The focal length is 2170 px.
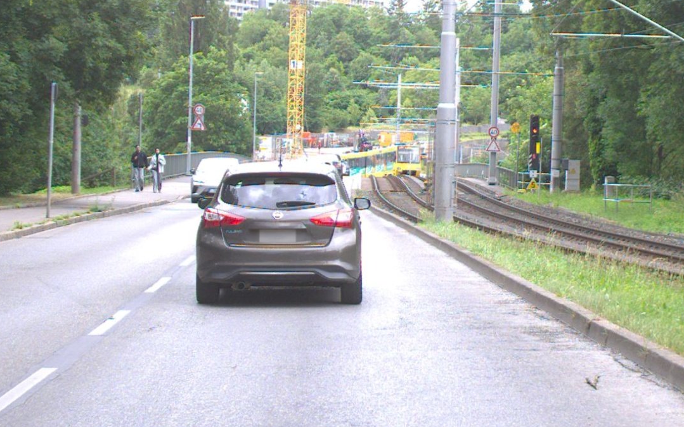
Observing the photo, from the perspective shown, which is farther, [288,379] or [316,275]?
[316,275]

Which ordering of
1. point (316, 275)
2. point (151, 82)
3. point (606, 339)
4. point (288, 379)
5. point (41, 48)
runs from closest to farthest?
point (288, 379) → point (606, 339) → point (316, 275) → point (41, 48) → point (151, 82)

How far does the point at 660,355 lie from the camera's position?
16663mm

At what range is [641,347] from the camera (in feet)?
57.5

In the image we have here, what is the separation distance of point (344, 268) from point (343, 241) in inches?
11.0

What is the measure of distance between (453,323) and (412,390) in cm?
632

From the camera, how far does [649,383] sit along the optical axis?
51.4ft

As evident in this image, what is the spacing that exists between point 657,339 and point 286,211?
5.45 meters

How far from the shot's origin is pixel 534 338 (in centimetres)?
1976

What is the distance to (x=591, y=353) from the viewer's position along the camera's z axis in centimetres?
1818

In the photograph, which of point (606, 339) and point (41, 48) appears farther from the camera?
point (41, 48)

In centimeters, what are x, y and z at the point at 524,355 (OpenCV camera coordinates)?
(151, 116, 1793)

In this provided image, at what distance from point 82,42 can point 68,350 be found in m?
47.5

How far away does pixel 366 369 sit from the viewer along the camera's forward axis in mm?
16628

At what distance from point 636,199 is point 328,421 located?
64.2 meters

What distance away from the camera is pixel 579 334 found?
797 inches

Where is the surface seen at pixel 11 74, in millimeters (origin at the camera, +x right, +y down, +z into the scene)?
(-8371, -3489, 55056)

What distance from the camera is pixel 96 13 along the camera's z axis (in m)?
58.9

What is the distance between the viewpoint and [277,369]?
16.5 metres

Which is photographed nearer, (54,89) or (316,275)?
(316,275)

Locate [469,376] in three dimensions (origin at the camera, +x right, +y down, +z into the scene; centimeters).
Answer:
(95, 121, 1626)

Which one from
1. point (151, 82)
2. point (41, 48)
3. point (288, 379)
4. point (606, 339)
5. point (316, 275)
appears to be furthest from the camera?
point (151, 82)

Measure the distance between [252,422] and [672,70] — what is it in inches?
2572
